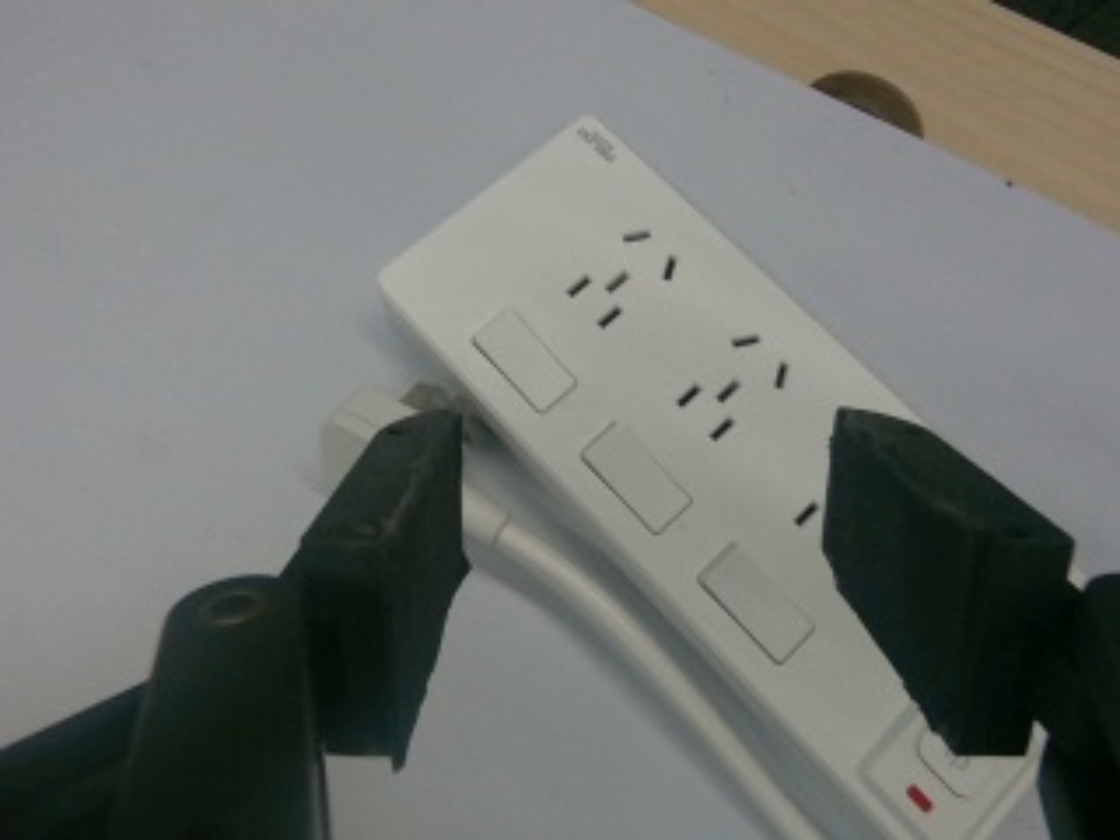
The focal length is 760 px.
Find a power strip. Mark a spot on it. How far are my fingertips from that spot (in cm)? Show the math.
Where the fingertips would meet: pixel (636, 463), depth ~ 11.2 cm
Power strip: pixel (656, 376), depth ~ 20.9 cm
Forward = object depth - fingertip depth = 20.9 - 11.2 = 9.7 cm
Right of the fingertips ~ 1.3 cm
Down from the fingertips ~ -1.8 cm
Distance = sqrt(forward**2 + right**2 + down**2) = sqrt(9.7**2 + 1.3**2 + (-1.8)**2) = 10.0 cm
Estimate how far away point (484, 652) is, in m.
0.21
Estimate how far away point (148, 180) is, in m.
0.25
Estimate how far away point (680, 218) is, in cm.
22.4
